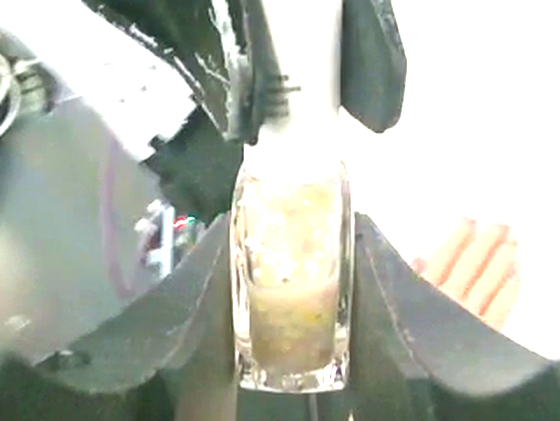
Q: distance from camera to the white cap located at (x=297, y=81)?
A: About 0.105 m.
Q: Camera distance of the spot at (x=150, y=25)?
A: About 0.134 m.
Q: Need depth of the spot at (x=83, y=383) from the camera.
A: About 0.067 m.
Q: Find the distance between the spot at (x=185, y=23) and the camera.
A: About 0.123 m.
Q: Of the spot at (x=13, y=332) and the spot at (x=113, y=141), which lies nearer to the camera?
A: The spot at (x=13, y=332).
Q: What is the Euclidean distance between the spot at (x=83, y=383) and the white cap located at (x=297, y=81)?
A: About 0.056 m.
